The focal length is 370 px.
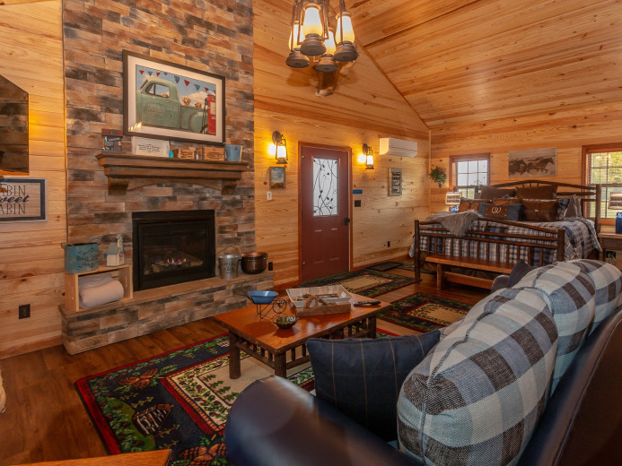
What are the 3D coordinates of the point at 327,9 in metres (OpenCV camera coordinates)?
(0.12, -1.64, 2.70)

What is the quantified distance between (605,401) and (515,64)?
553 centimetres

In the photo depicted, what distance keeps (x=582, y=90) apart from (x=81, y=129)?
652cm

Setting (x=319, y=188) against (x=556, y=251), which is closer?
(x=556, y=251)

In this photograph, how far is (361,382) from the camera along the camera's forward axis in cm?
108

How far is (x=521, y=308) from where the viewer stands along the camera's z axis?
991 millimetres

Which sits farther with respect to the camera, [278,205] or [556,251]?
[278,205]

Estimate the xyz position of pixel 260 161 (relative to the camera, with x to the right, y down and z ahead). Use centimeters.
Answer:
(-65, -93, 484)

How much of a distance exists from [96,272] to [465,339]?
11.2ft

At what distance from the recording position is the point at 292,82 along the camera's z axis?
5.18 metres

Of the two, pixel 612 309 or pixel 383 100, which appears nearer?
pixel 612 309

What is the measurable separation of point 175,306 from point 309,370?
1.69 m

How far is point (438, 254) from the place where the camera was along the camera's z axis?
5.12 metres

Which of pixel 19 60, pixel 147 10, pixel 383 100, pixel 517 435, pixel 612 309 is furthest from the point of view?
pixel 383 100

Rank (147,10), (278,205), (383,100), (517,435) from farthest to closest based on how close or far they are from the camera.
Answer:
1. (383,100)
2. (278,205)
3. (147,10)
4. (517,435)

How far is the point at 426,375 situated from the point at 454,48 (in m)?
5.78

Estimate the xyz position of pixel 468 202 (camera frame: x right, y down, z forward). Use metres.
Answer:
(2.60, -0.50, 6.01)

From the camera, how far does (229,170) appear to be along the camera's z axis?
4.11 metres

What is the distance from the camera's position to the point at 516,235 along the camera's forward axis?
4350 mm

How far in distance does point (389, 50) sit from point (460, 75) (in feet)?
3.99

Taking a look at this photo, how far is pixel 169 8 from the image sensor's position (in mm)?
3810

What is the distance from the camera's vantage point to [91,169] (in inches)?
134

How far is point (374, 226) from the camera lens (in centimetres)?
659
